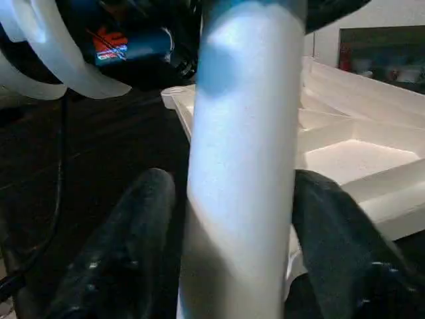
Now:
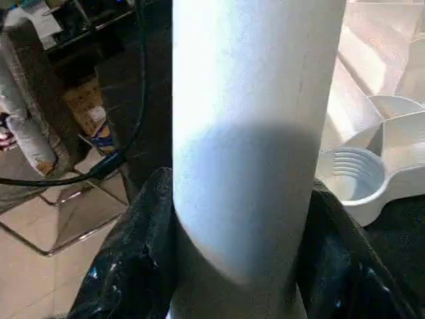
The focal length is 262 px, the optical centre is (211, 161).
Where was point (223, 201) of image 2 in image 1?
out of view
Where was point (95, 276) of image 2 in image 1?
on the gripper
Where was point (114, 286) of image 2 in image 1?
on the gripper
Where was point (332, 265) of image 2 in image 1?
on the gripper
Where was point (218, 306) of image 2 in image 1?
out of view
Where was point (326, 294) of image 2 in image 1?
on the gripper
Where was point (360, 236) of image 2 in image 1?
on the gripper
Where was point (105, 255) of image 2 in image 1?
on the gripper
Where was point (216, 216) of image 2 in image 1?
out of view
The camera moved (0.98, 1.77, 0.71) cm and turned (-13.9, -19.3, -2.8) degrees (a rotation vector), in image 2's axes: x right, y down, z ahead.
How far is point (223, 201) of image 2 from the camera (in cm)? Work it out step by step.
Match in image 1: out of view, so can't triangulate
Depth by eye: about 6.7 cm
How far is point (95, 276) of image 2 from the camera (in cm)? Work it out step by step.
Match in image 1: it moves with the camera, so can't triangulate
Depth by eye: about 5.8 cm
